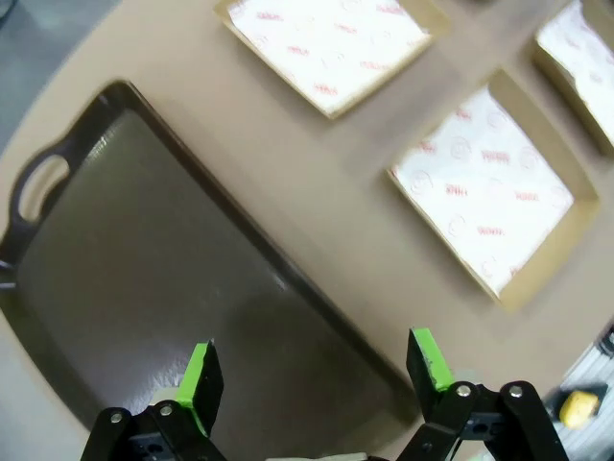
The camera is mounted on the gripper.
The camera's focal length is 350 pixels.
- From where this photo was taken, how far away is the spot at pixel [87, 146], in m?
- 0.274 m.
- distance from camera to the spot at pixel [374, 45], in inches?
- 10.0 in.
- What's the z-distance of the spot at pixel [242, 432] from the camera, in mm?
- 275 mm.
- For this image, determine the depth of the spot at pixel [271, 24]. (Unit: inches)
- 10.2 in.
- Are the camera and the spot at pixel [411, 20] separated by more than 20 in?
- No.
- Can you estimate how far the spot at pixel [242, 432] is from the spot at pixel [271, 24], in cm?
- 36.0 cm.
